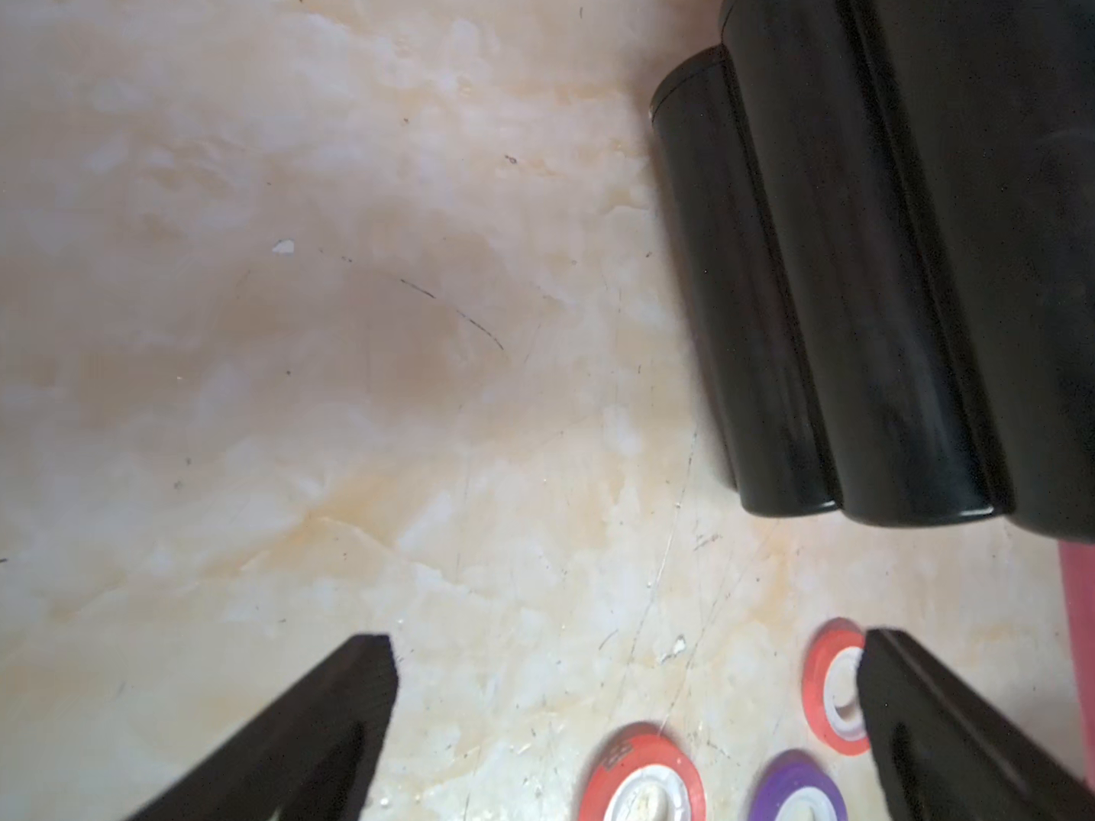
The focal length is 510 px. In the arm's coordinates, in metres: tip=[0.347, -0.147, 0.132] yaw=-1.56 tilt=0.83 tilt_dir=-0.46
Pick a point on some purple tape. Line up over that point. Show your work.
Purple tape: at (797, 787)
Going straight down, the gripper lands at: (486, 579)
Gap right in the image: about 0.146 m
Gap up in the image: about -0.093 m
Image right, in the arm's axes = (cos(yaw), sin(yaw)) = (cos(-1.56), sin(-1.56)) = (0.011, -1.000)
Image up, in the arm's axes = (-sin(yaw), cos(yaw)) = (1.000, 0.011)
Move = gap right * image right + gap up * image up = 0.146 * (0.011, -1.000) + (-0.093) * (1.000, 0.011) = (-0.091, -0.147) m
Goal = tip + move = (0.347, -0.147) + (-0.091, -0.147) = (0.256, -0.294) m
Distance to move = sqrt((-0.091)^2 + (-0.147)^2) = 0.173 m
Lined up to begin with (within 0.02 m)? 0.173 >= 0.02, so no
